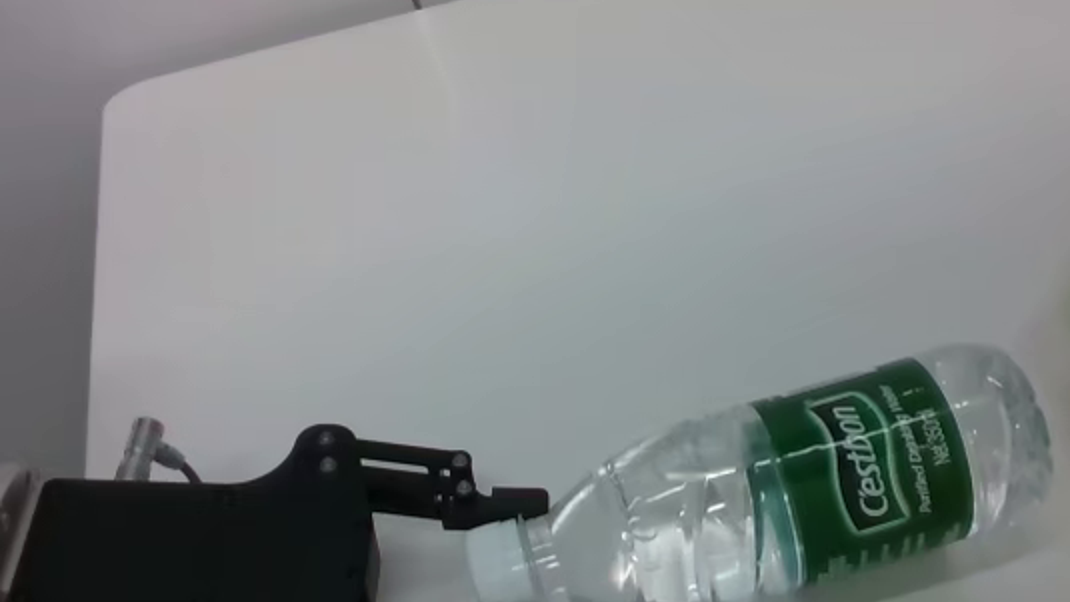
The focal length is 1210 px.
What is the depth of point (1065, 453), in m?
0.415
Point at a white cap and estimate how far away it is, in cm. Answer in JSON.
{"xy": [501, 569], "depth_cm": 35.1}
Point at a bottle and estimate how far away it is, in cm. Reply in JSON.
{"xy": [837, 479], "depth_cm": 34.3}
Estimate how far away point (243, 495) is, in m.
0.333
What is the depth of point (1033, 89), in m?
0.590
